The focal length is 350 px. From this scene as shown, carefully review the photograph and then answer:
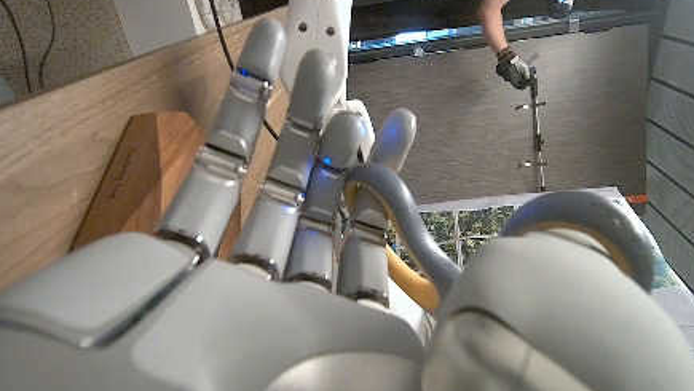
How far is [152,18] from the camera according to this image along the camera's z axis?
1418 millimetres

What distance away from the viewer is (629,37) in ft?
5.659

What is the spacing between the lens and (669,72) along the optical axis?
5.533 ft

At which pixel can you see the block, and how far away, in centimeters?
[142,173], 25.3 centimeters

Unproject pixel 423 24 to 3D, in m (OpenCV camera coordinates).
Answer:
(0.383, -0.783, 1.751)

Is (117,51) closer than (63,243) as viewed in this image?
No

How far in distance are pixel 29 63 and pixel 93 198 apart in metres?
1.197

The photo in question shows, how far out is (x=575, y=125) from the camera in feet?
6.123

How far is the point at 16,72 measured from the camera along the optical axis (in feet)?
3.474

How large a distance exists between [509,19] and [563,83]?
42.4 cm

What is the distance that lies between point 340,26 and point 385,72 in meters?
1.698

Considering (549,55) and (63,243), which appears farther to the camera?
(549,55)

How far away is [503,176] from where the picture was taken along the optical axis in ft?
6.475

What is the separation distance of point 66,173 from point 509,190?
2.082 m

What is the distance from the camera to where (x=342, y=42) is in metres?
0.305

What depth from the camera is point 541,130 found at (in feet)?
6.207

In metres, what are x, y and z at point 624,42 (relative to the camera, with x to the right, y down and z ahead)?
(1.407, -0.716, 1.733)
